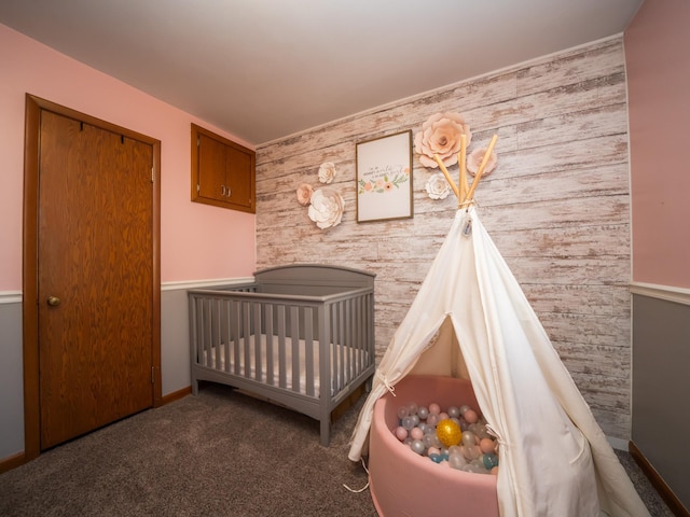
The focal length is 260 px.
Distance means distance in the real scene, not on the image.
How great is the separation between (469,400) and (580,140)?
1.75 meters

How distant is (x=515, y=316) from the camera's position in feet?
3.68

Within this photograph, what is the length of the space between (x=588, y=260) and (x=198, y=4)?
261cm

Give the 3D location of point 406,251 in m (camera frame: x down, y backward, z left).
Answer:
(-0.06, -2.12, -0.51)

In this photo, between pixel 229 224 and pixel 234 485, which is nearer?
pixel 234 485

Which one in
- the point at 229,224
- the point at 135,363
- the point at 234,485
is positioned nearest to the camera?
the point at 234,485

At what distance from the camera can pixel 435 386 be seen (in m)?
1.64

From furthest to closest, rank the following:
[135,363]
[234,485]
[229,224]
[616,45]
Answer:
1. [229,224]
2. [135,363]
3. [616,45]
4. [234,485]

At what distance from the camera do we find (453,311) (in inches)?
48.8

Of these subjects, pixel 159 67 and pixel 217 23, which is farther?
pixel 159 67

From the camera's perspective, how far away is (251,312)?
1969 mm

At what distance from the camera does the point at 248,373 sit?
1924mm

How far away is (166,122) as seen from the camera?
218cm

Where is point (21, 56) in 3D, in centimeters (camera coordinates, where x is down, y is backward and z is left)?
(-117, -150, 187)

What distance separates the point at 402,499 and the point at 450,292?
87cm

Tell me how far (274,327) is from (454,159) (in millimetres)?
2230

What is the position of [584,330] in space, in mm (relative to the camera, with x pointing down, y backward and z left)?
(448, -1621, -1498)

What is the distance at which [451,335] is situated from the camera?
164 cm

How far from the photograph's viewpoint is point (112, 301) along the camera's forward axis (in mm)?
1848

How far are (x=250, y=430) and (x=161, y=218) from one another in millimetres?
1762

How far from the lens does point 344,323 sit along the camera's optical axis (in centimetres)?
184

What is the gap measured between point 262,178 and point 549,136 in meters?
2.57
